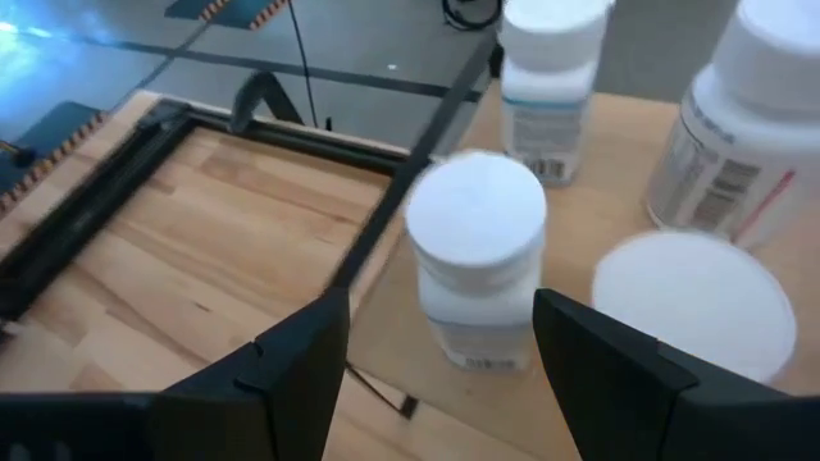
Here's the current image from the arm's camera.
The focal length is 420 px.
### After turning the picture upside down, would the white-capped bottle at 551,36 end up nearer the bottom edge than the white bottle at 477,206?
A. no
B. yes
B.

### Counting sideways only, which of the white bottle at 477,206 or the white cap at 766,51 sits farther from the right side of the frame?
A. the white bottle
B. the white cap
A.

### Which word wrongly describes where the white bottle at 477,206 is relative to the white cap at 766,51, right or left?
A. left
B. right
B.

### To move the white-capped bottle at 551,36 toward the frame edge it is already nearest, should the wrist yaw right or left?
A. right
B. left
B.

